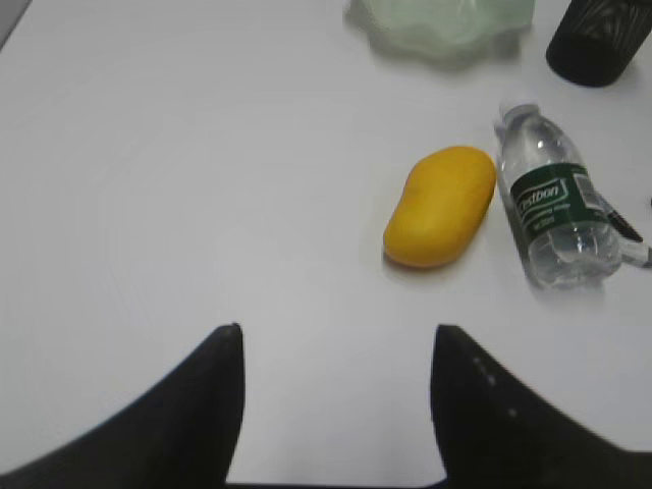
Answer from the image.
side-to-side offset of the mango at 446,196 from fingertips
In centimetres, please.
Answer: The left/right gap between the gripper fingers and the mango at 446,196 measures 8.3cm right.
side-to-side offset of the bottle at 574,249 from fingertips
In centimetres, please.
Answer: The left/right gap between the gripper fingers and the bottle at 574,249 measures 16.6cm right.
I want to know how far the bottle at 574,249 is from the camera. In centimetres, please.
Answer: The bottle at 574,249 is at a depth of 34.7cm.
Range to the mango at 446,196 (centimetres)?
Answer: From the lens, the mango at 446,196 is about 36.4cm away.
